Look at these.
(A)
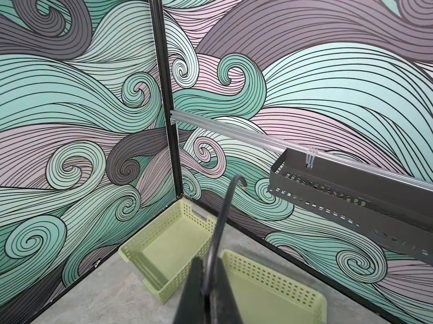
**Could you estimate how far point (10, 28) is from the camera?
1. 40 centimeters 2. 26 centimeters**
1

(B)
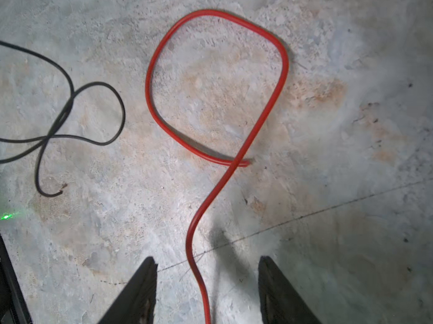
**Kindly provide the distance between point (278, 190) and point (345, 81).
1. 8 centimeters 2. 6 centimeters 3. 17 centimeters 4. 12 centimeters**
2

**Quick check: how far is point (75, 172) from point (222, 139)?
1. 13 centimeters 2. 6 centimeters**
1

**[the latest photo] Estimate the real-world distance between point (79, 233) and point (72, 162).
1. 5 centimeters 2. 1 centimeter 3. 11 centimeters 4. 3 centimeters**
1

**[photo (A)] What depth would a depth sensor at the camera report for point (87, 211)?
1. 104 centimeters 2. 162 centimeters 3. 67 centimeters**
3

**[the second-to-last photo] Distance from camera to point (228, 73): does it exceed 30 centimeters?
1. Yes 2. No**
1

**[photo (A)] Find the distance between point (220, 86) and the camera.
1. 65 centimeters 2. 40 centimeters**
1

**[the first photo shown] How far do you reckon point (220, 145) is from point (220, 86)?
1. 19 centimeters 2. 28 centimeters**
1

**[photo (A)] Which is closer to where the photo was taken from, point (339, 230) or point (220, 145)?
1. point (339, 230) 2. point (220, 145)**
1

